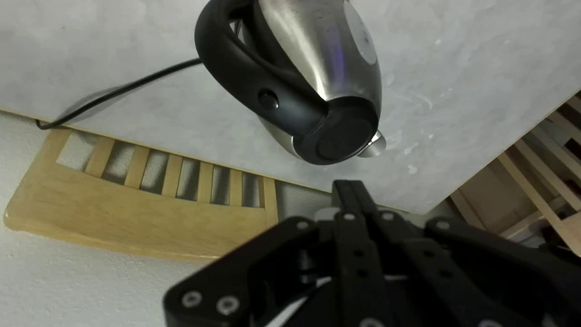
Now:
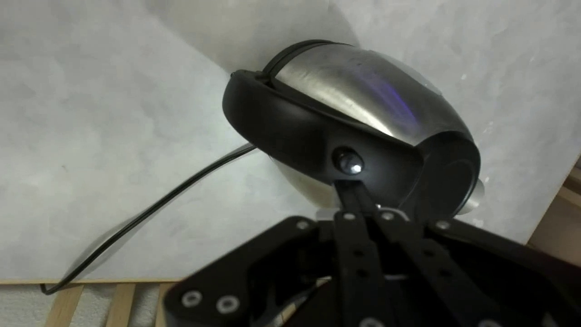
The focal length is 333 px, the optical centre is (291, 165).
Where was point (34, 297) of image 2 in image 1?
[29, 128]
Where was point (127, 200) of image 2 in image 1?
[115, 71]
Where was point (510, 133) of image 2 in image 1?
[465, 103]
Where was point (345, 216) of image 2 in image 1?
on the gripper
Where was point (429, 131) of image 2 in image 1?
[343, 92]
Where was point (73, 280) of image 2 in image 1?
[64, 124]
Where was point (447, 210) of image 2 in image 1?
[344, 152]
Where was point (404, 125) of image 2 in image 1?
[329, 82]
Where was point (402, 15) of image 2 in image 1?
out of view
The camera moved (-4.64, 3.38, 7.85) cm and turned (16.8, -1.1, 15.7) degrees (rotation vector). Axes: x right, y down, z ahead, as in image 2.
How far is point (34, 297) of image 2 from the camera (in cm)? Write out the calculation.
Same point in image 1: (29, 128)
Lens distortion: small
With the camera's turn undone = (29, 128) rotated by (-16.8, 1.1, -15.7) degrees = (42, 299)
Disparity in x = 42 - 34 = 8 px, too small to triangulate
Depth ≈ 40.9 cm
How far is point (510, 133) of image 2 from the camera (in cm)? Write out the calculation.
Same point in image 1: (465, 103)
Lens distortion: small
With the camera's turn undone = (465, 103) rotated by (-16.8, 1.1, -15.7) degrees = (458, 155)
Disparity in x = 458 - 510 = -52 px
Pixels from centre = 458 - 291 = 167 px
Depth = (focal length × move right - pixels from centre × move ahead) / disparity = (333 × (-4.64) - 167 × 7.85) / (-52) = (-1545.12 - 1310.95) / (-52) = -2856.07 / (-52) = 54.9 cm
